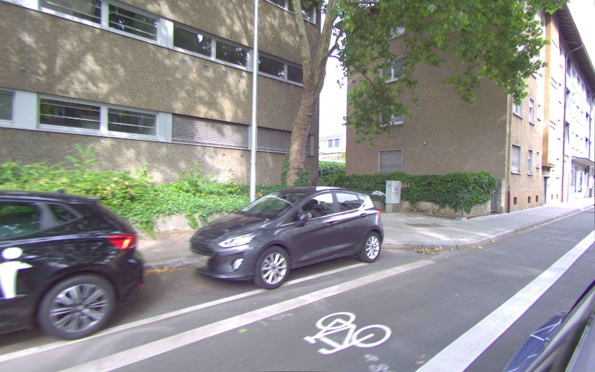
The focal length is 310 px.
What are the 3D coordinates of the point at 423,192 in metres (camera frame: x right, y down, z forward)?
(5.53, 0.42, 13.06)

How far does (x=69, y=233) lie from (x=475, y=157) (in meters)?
17.9

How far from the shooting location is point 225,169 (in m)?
14.5

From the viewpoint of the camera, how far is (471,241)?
8.03 m

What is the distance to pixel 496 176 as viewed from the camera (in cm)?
1556

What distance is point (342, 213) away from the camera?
5611mm

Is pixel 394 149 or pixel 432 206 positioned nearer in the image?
pixel 432 206

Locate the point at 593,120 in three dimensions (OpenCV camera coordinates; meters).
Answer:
(35.05, -7.00, 35.98)

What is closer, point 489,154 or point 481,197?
point 481,197

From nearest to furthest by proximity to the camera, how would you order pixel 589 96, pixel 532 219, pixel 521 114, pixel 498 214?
pixel 532 219 → pixel 498 214 → pixel 521 114 → pixel 589 96

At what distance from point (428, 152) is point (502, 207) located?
4.91m

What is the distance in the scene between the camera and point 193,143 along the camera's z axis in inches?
529

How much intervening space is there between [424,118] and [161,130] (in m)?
14.6

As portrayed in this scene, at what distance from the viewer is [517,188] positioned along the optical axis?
16246mm

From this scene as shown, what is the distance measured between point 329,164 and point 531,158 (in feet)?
62.0

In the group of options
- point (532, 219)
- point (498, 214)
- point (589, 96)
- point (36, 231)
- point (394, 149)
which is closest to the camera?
point (36, 231)

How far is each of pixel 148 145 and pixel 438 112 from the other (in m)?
15.4

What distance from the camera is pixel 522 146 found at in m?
17.0

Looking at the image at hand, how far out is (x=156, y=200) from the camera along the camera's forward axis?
25.3ft

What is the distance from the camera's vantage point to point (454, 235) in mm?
8570

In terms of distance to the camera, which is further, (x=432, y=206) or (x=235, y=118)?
(x=235, y=118)

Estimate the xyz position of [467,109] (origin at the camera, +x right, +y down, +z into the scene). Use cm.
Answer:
(940, -380, 1663)

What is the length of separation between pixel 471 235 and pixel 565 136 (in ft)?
78.9
